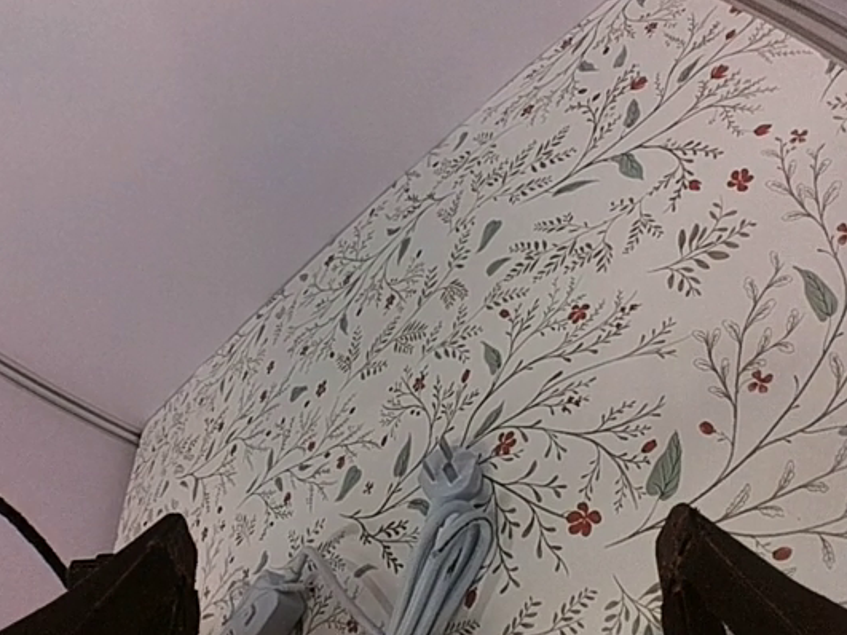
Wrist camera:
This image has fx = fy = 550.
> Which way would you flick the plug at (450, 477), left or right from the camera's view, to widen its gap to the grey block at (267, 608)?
Right.
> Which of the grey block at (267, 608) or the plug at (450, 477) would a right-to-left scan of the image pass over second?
The grey block.
